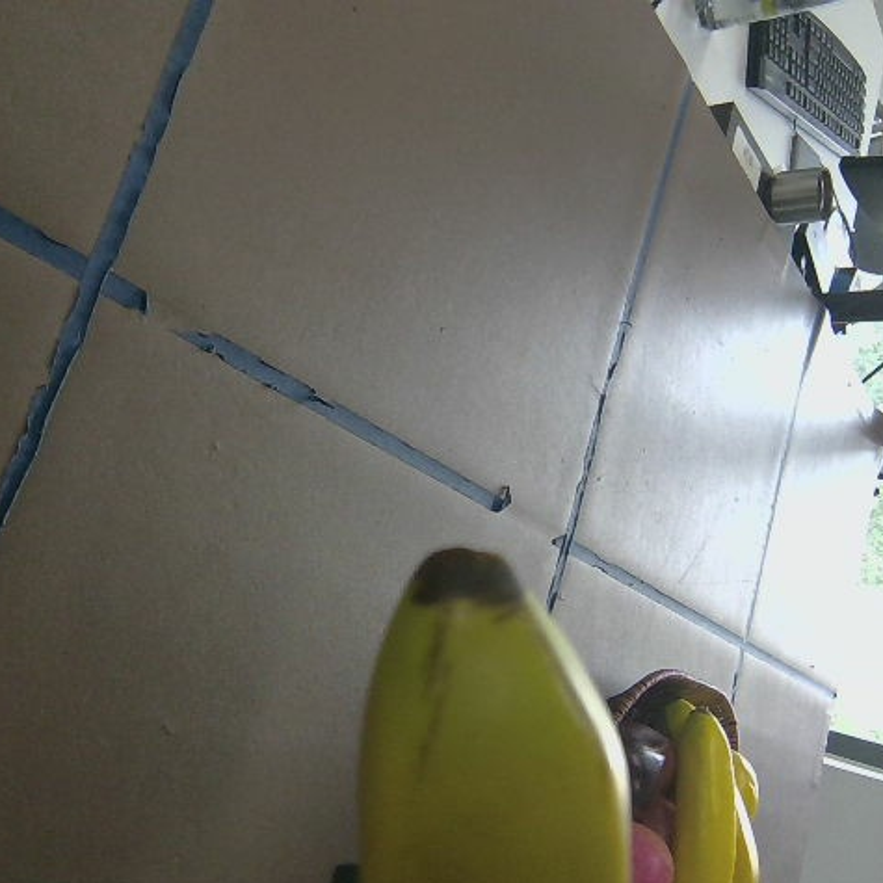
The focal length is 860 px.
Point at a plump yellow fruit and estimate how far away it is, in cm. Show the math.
Pixel: (705, 790)
Opposite edges: (676, 800), (734, 800)
Apparent size = 734 − 676 = 58 px
Actual size ≈ 4.2 cm
Depth = focal length × actual size / apparent size = 860 × 4.2 / 58 = 62.3 cm
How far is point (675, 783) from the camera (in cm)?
63.7
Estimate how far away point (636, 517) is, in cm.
69.9
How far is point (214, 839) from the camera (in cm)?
40.5
